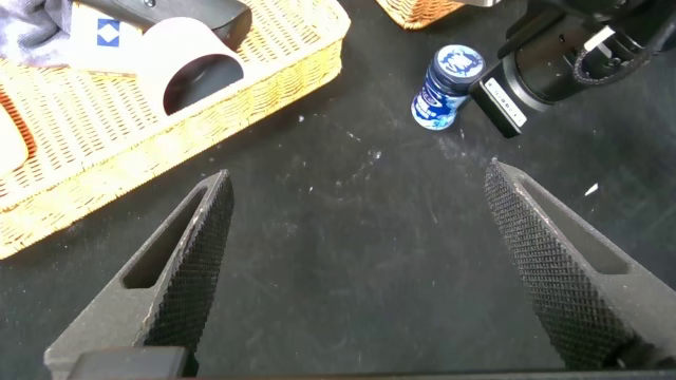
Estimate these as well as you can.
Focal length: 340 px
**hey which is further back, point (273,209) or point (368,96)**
Point (368,96)

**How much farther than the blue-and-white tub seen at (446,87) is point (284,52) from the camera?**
0.071 m

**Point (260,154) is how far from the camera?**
0.351 m

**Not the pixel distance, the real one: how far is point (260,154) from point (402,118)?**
0.161 m

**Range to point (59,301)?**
0.292 m

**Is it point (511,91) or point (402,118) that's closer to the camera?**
Point (511,91)

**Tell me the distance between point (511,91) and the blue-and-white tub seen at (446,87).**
0.076 m

